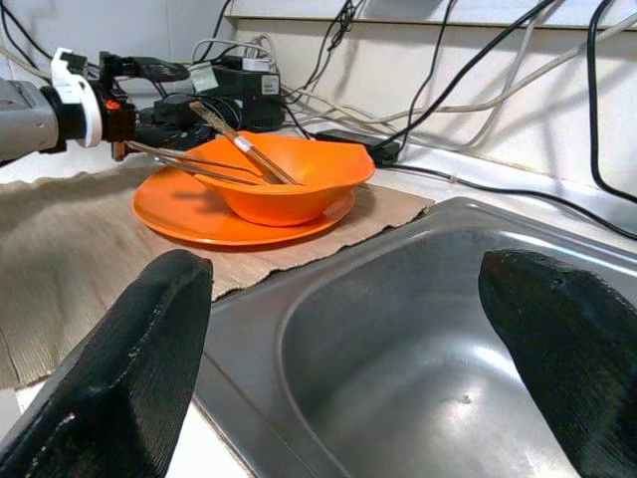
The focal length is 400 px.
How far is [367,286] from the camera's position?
1.243ft

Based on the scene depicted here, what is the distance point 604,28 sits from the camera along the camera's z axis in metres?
0.410

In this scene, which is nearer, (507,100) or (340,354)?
(340,354)

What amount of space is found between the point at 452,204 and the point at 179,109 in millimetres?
433

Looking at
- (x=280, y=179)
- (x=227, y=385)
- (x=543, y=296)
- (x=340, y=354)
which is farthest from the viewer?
(x=280, y=179)

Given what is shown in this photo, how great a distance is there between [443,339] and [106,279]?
1.215ft

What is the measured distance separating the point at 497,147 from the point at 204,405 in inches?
19.72

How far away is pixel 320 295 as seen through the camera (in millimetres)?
326

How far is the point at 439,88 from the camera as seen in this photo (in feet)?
1.883

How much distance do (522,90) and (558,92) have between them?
4.3 cm

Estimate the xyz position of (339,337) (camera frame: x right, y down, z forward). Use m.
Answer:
(0.020, 0.097, 0.366)

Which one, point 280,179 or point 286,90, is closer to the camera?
point 280,179

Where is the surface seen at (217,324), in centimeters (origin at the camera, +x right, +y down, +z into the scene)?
(-6.7, 6.1, 26.4)

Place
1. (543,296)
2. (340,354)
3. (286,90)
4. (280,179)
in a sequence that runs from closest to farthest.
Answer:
(543,296) → (340,354) → (280,179) → (286,90)

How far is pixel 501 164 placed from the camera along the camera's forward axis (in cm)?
54.6

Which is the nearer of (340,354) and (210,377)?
(210,377)

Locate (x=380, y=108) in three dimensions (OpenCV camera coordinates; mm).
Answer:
(105, -207, 664)

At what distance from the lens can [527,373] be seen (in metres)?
0.084

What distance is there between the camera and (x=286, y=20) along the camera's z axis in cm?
78.5

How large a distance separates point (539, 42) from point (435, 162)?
200 millimetres

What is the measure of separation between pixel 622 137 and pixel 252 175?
0.414 m

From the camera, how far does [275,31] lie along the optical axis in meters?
0.813

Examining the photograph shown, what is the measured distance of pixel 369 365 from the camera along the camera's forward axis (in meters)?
0.424
